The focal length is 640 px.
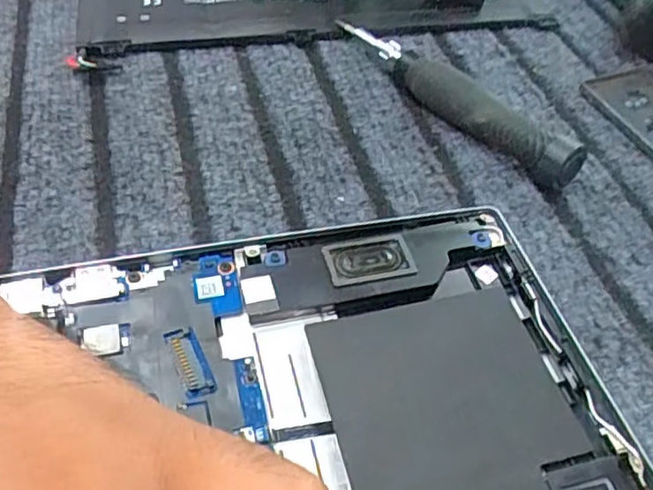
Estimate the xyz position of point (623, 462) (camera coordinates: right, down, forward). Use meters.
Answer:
(0.082, 0.060, 0.178)

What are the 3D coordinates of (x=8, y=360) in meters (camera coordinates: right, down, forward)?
(-0.059, 0.021, 0.119)

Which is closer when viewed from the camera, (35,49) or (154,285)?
(154,285)

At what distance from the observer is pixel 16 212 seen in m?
0.242

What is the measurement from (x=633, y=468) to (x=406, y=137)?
16.1cm

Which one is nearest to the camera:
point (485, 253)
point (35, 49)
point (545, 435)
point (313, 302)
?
point (545, 435)

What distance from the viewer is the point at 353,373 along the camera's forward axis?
0.632 ft

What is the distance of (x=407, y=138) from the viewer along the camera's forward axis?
284 millimetres

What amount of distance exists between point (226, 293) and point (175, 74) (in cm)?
14.9

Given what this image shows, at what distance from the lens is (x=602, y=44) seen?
0.346 metres

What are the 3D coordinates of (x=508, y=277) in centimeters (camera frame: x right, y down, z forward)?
(6.4, 1.1, 22.4)

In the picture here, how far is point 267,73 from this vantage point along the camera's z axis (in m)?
0.313

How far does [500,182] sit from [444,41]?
0.361ft

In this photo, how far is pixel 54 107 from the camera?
28.5cm

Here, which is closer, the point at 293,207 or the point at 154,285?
the point at 154,285

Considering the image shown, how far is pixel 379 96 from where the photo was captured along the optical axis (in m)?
0.305

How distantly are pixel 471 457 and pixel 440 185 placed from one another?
12.2 cm

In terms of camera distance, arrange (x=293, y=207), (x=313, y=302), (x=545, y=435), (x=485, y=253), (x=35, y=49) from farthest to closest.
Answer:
(x=35, y=49), (x=293, y=207), (x=485, y=253), (x=313, y=302), (x=545, y=435)

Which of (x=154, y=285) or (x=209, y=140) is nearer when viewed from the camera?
(x=154, y=285)

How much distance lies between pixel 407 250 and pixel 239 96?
0.412ft

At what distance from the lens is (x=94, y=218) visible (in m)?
0.244

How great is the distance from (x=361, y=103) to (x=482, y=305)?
0.421 feet

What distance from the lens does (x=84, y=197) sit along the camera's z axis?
0.822 feet
